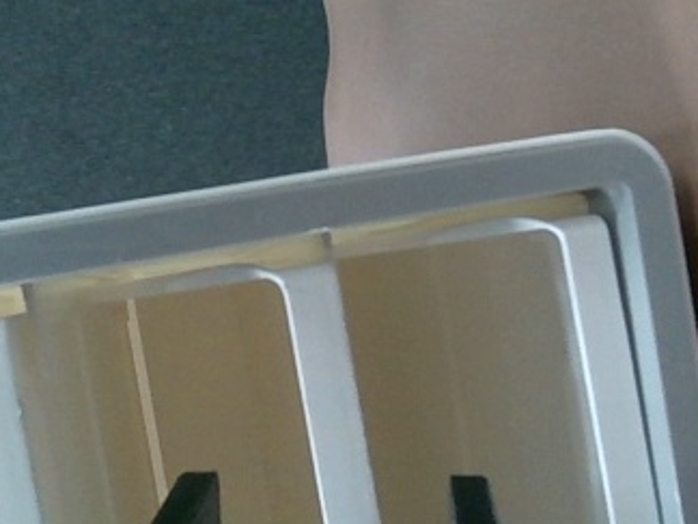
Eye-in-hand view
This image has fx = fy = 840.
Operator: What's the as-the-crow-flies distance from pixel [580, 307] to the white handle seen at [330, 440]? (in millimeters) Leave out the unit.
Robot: 66
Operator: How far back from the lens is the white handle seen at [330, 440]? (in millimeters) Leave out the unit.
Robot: 184
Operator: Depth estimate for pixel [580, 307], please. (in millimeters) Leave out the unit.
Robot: 196
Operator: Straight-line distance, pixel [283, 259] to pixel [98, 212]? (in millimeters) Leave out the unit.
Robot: 39
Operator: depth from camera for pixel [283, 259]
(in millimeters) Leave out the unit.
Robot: 178
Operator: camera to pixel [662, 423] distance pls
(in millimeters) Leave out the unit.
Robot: 194
